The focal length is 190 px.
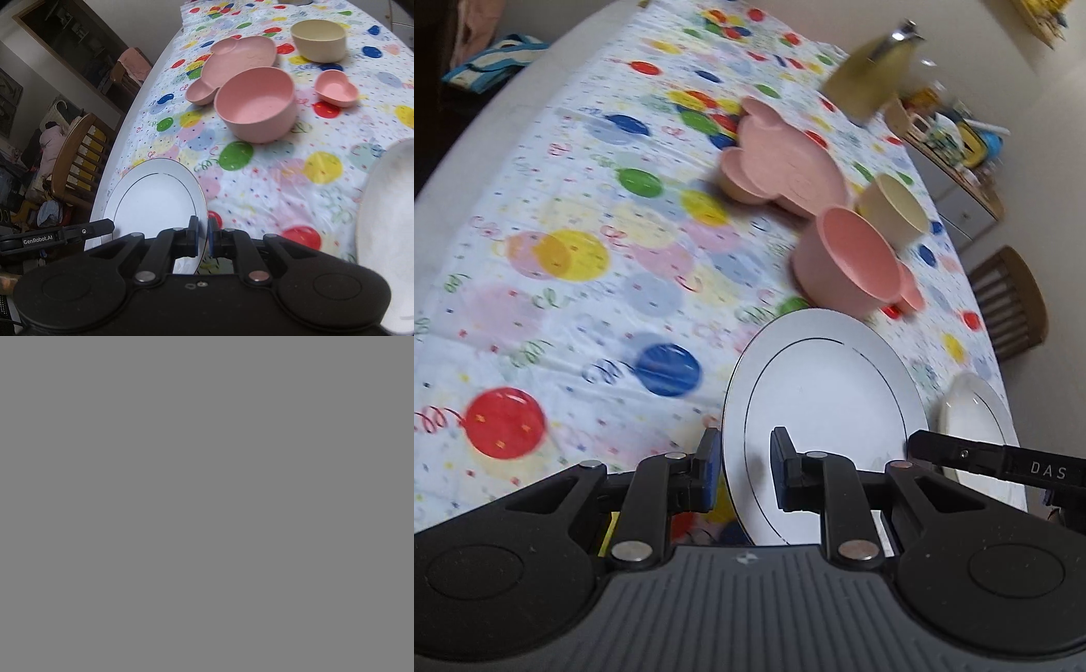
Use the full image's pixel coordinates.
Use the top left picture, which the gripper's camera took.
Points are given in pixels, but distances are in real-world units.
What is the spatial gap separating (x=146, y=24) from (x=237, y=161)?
119.9 centimetres

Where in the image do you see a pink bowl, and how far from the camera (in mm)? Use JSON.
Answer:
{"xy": [255, 103], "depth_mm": 274}

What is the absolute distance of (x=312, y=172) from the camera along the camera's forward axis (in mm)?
196

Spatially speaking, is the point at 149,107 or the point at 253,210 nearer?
the point at 253,210

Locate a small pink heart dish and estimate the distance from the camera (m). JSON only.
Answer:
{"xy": [337, 88], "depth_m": 0.218}

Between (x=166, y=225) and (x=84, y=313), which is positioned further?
(x=166, y=225)

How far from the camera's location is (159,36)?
0.977m

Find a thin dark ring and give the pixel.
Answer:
(158, 199)

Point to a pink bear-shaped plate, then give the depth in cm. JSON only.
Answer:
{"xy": [240, 59], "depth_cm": 36.2}

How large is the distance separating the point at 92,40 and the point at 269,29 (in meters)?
3.155

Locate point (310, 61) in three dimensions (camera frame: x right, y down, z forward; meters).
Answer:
(0.199, -0.212, 0.268)

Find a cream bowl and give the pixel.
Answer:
(318, 39)

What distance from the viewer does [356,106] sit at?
0.641 feet

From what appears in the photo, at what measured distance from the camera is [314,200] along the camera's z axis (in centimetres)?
18.2

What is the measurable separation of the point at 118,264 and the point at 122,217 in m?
0.152

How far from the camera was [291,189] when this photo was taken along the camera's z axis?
0.661 feet

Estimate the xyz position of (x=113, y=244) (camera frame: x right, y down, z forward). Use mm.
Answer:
(-41, 32, 77)

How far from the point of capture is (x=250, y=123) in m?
0.204

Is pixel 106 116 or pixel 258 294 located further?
pixel 106 116

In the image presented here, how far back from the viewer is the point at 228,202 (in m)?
0.236

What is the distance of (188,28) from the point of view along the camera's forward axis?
2.140 feet

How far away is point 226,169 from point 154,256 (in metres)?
0.200
